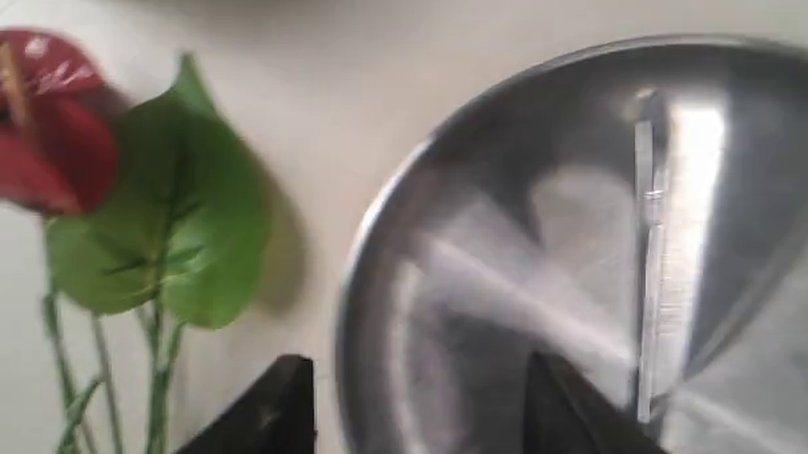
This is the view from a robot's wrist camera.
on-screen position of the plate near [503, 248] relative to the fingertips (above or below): Above.
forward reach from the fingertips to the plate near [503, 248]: 5 in.
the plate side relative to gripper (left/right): Right.
